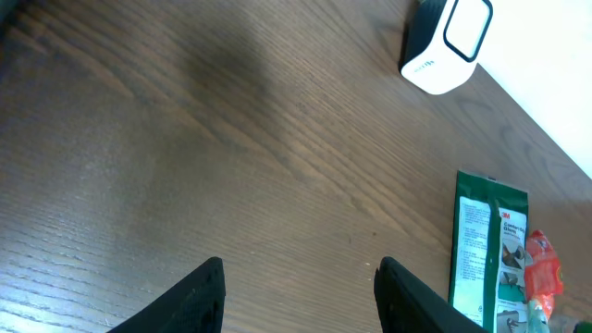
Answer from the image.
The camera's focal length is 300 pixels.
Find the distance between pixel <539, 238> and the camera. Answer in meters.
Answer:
0.504 meters
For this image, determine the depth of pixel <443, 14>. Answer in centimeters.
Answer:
36.9 centimeters
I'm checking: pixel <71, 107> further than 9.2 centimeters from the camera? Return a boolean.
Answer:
True
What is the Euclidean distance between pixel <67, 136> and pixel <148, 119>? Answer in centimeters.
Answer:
5.7 centimeters
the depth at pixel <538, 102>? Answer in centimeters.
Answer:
58.6 centimeters
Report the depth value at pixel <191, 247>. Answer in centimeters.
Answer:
25.3 centimeters
